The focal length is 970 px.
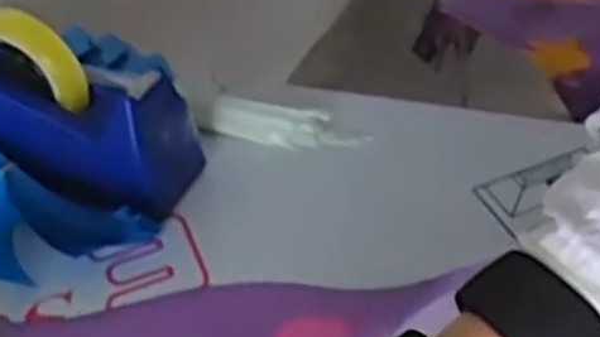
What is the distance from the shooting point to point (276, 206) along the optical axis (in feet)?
2.69

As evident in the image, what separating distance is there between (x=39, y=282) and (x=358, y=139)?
0.850 feet

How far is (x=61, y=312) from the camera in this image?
659 millimetres

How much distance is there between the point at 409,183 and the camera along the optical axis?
78.5cm

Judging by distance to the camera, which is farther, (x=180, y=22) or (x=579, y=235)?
(x=180, y=22)

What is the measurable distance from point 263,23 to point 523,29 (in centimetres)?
79.7

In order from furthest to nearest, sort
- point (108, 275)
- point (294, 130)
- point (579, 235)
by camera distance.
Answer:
point (294, 130), point (108, 275), point (579, 235)

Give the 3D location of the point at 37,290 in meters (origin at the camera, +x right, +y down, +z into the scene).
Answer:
(-0.175, 0.082, 0.670)

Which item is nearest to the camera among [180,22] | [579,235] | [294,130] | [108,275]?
[579,235]

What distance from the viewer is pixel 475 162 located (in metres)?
0.76

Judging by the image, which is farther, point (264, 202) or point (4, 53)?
point (264, 202)

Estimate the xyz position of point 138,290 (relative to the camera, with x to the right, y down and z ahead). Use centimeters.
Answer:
(-10.8, 8.2, 66.5)

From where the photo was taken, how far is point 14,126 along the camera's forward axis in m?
0.72

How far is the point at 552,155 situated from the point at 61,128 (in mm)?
357

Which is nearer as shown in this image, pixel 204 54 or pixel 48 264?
pixel 48 264

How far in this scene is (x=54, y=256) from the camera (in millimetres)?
683

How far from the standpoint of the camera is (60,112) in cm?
70.5

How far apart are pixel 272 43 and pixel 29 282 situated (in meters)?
1.10

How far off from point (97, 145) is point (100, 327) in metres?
0.13

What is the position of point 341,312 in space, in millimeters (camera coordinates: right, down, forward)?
(27, 92, 624)

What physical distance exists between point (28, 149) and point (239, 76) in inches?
41.55

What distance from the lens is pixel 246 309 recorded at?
24.70 inches

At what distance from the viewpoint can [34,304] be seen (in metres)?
0.67
